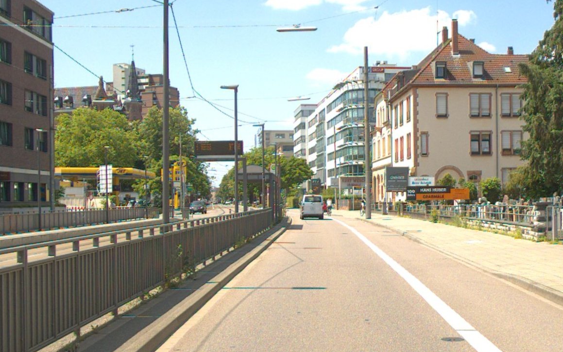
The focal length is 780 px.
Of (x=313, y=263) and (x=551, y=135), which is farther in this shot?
(x=551, y=135)

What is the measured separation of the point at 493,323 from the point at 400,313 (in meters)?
1.31

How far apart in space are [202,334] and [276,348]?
103 cm

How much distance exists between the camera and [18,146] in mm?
62547

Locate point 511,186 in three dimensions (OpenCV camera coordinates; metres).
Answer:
(17.38, 0.72, 58.01)

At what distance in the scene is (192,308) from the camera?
10.3 meters

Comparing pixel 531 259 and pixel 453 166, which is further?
pixel 453 166

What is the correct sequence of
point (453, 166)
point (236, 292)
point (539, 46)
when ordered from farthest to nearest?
point (453, 166) → point (539, 46) → point (236, 292)

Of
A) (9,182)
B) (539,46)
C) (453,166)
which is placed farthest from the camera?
(453,166)

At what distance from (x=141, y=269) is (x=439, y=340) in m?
4.28

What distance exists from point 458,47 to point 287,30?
46.8m

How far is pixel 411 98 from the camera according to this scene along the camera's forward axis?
2830 inches

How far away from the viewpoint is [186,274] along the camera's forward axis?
12298mm

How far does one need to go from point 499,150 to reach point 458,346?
66.4m

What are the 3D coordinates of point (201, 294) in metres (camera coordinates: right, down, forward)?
(-1.17, 1.66, 11.59)

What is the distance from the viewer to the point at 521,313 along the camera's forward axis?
10.3 meters

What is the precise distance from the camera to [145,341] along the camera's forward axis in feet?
24.9

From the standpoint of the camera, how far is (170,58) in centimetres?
1329

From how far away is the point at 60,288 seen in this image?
7.39 m

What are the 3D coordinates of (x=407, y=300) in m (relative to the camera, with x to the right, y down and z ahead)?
(1.91, 1.79, 11.74)

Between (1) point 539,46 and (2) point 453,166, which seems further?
(2) point 453,166

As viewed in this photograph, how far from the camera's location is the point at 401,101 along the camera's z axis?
76669 millimetres

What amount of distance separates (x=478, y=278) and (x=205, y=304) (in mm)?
6403
